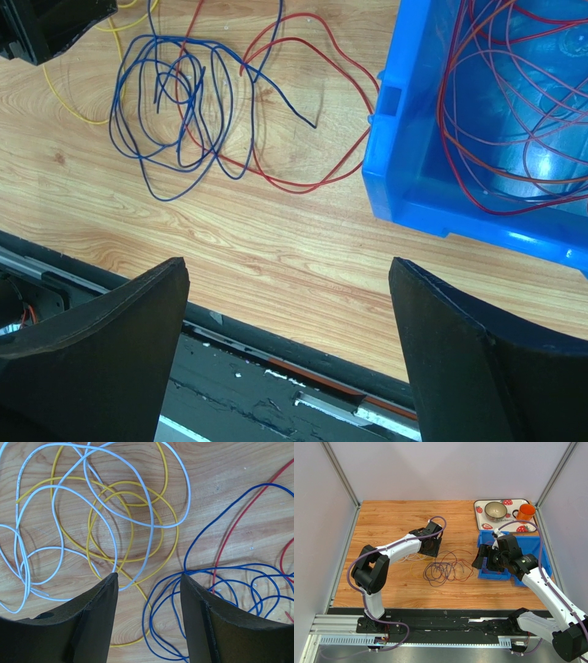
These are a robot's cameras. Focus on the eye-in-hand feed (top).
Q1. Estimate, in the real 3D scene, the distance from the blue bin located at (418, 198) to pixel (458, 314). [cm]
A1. 14.6

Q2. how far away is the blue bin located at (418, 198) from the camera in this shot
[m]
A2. 0.227

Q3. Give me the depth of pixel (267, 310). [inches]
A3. 13.9

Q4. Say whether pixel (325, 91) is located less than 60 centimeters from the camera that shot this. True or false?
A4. true

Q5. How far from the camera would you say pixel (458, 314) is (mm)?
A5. 89

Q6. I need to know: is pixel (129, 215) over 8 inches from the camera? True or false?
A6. true

